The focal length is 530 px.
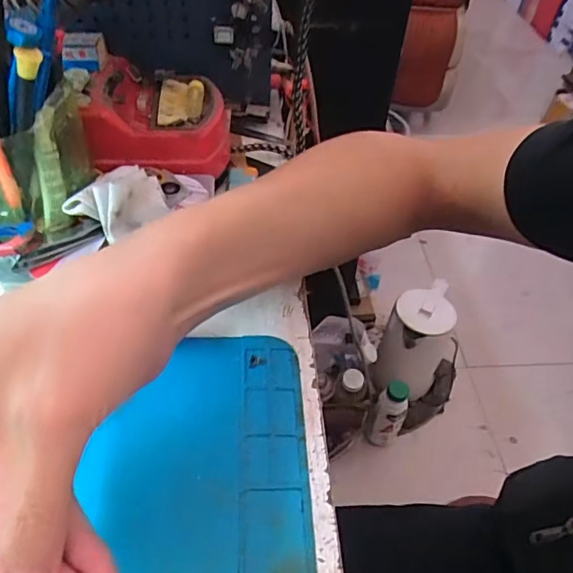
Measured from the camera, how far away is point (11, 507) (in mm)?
168

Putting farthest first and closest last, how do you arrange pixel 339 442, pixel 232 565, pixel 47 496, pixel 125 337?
pixel 339 442 → pixel 232 565 → pixel 125 337 → pixel 47 496

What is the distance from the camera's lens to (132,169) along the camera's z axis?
0.344 m

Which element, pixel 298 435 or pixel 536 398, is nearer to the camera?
pixel 298 435

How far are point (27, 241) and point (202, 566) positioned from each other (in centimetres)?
19.1

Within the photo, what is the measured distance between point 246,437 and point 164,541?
61mm

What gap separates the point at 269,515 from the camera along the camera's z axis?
247 mm

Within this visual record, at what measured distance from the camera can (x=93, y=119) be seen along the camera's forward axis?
351 mm

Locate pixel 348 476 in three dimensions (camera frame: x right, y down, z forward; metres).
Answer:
(0.129, 0.394, 1.101)

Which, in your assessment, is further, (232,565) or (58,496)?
(232,565)

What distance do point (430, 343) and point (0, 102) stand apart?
1.130 meters

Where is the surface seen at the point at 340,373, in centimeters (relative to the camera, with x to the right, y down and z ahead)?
(11.0, 17.8, 108.1)

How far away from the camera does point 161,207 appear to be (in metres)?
0.345

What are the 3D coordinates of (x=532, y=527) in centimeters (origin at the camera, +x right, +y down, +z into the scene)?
(21.3, 20.8, 46.0)

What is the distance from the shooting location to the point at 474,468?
1145 mm

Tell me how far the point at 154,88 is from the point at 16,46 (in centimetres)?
16.2

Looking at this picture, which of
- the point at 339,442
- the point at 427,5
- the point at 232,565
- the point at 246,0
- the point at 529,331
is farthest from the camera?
the point at 427,5

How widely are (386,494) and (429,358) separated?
1.098 ft

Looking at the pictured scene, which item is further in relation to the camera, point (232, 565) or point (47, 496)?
point (232, 565)

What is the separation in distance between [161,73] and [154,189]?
12.7 centimetres

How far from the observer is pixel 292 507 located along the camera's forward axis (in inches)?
9.89

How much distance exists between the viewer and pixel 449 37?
72.95 inches

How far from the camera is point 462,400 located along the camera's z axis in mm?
1265
